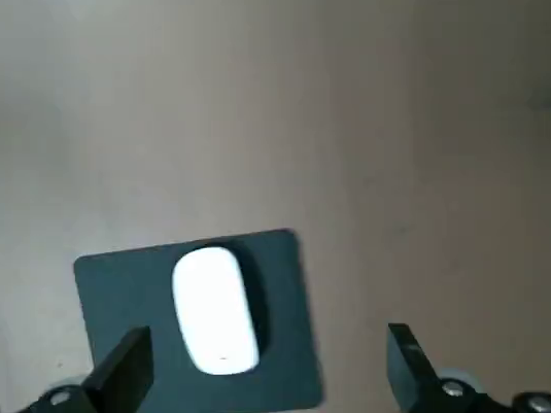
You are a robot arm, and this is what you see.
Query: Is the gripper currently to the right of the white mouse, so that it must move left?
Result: yes
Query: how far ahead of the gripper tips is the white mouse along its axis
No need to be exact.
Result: 7 inches
